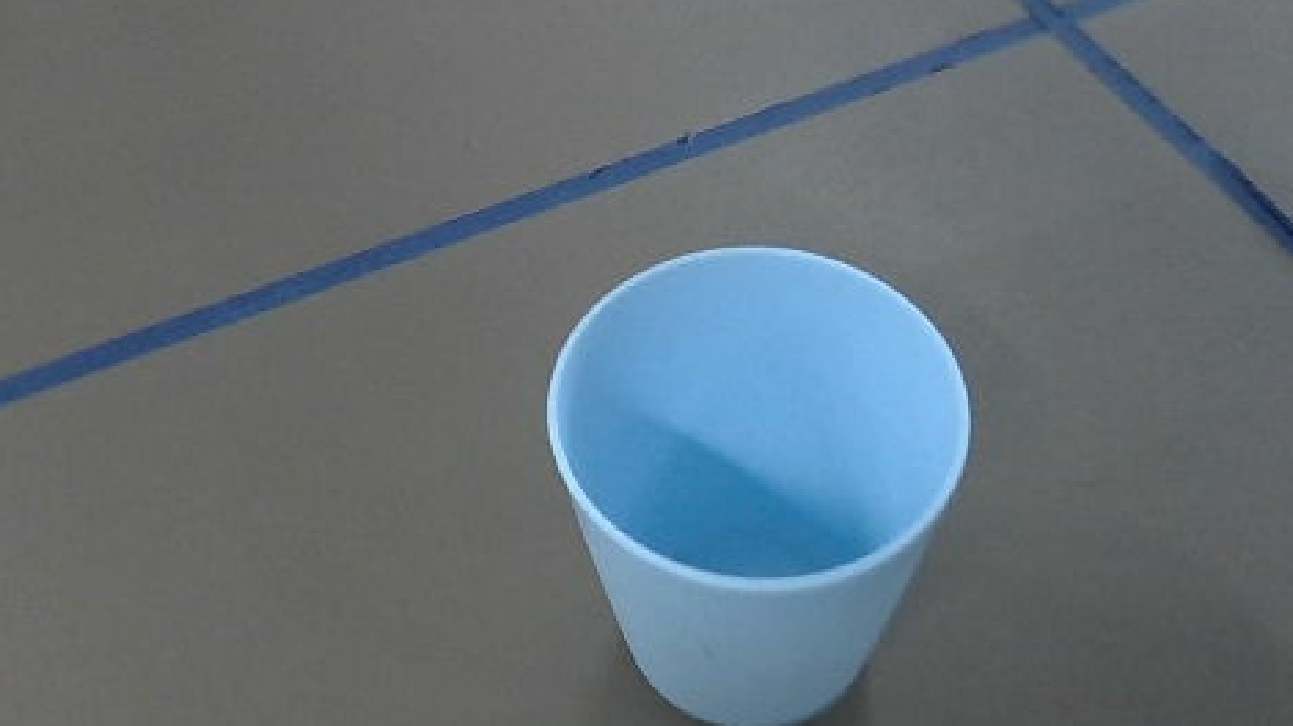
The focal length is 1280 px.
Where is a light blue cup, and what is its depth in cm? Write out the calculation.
Location: (760, 419)
Edges: (638, 660), (837, 262)
Size in the image = √((837 - 638)² + (660 - 262)²) = 445 px
Actual size ≈ 9.6 cm
Depth = focal length · actual size / size in the image = 1280 · 9.6 / 445 = 27.6 cm
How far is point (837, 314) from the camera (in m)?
0.27
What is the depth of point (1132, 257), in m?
0.38
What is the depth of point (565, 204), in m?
0.40
